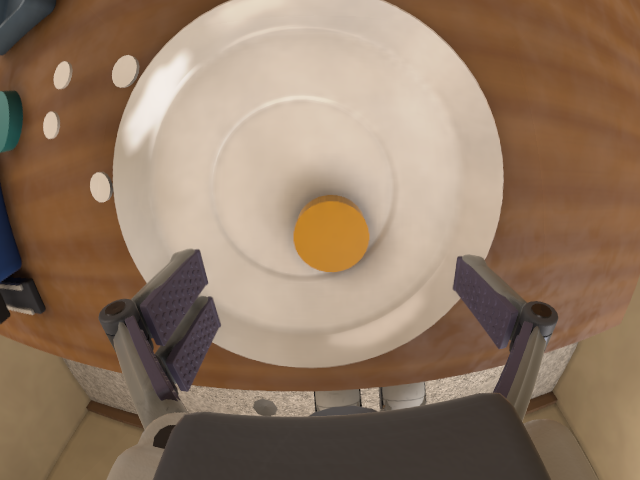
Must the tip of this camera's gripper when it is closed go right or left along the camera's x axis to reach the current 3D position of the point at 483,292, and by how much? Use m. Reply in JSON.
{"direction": "right", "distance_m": 0.060}

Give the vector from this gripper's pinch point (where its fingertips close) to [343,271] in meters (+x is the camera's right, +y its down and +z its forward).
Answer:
(0.011, 0.003, 0.075)

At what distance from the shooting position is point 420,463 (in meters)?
0.015

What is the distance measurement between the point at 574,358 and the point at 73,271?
2.398m

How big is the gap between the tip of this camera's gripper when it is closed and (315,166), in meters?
0.084

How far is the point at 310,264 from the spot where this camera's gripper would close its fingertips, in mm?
57

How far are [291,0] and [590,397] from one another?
2291 mm

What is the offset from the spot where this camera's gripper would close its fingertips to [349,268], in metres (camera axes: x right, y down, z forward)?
(0.015, 0.000, 0.074)

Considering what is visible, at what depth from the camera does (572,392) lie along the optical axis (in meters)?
1.226

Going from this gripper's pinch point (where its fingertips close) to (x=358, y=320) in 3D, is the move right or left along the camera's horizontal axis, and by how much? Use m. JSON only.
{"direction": "right", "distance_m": 0.024}

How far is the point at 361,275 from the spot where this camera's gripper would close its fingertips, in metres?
0.078

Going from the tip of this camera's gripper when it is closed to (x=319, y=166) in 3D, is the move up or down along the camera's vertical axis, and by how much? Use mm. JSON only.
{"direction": "up", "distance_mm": 68}

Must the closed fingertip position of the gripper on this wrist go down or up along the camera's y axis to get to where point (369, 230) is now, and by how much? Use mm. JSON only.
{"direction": "up", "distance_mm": 27}

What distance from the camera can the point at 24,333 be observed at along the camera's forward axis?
28.6cm

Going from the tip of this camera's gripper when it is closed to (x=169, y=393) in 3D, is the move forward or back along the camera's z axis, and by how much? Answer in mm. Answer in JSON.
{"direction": "back", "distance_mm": 80}

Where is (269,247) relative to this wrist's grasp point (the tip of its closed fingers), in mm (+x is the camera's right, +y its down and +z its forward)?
(-42, -15, 71)

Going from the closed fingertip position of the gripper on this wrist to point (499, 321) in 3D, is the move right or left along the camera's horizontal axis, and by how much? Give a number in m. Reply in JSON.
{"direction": "right", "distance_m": 0.061}

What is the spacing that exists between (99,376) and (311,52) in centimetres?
237.6

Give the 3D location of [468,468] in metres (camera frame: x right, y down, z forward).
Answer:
(0.010, 0.016, 0.014)

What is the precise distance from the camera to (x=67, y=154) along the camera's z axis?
18.2 cm
